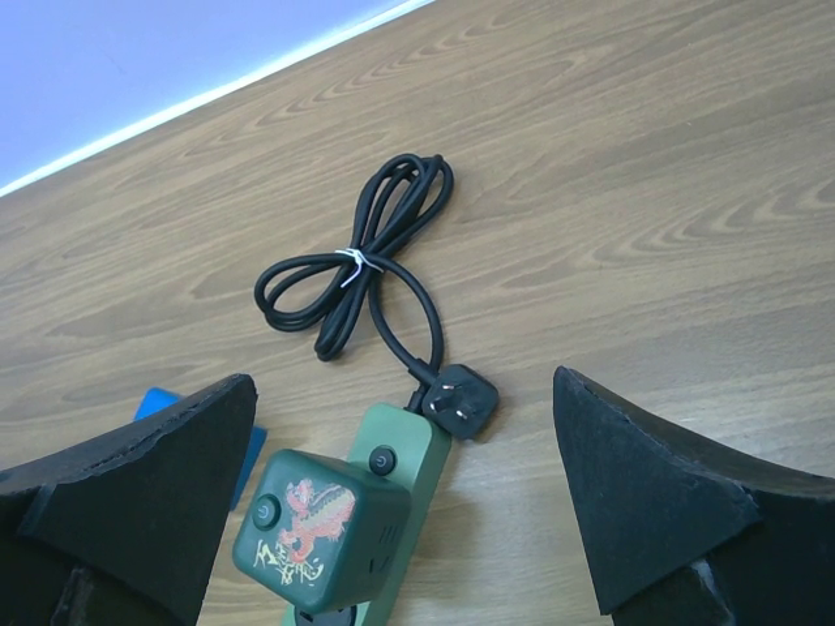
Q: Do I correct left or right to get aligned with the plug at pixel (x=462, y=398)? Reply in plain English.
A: The plug at pixel (x=462, y=398)? right.
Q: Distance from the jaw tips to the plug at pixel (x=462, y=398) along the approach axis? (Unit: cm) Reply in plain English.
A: About 6.5 centimeters.
